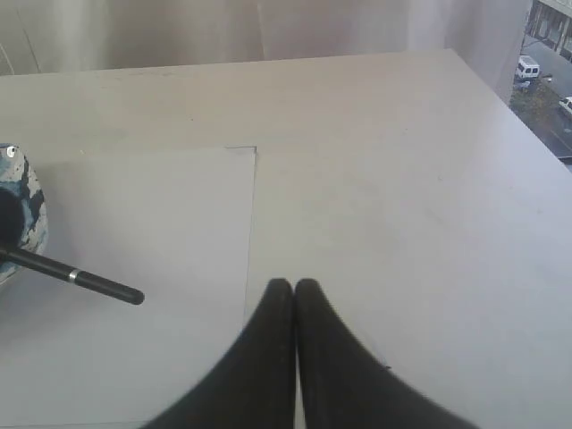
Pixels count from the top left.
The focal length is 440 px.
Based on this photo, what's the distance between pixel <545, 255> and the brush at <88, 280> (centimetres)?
My estimate is 32.7 centimetres.
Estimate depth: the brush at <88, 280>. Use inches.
That's 10.7 inches.
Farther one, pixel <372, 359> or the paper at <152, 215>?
The paper at <152, 215> sits farther back.
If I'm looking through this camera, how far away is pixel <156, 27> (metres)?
Roughly 0.750 metres.
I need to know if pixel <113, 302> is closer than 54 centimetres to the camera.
Yes
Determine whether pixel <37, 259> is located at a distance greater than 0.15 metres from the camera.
Yes
